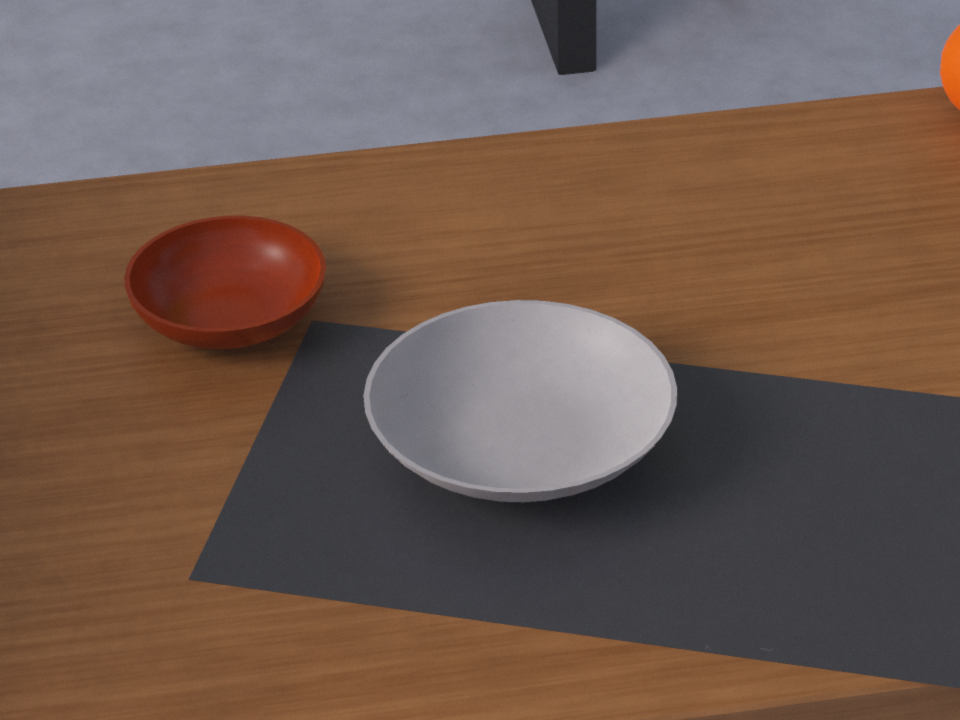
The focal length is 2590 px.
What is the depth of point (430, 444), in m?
1.353
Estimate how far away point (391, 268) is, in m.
1.493
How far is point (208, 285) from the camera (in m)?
1.477
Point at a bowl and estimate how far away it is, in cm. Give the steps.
Pixel: (225, 281)
Edge pixels: (124, 282), (323, 282)
Size in the image = 323 - 124 = 199 px
Real size ≈ 11.1 cm
Depth = focal length · real size / size in the image = 2590 · 11.1 / 199 = 144.5 cm
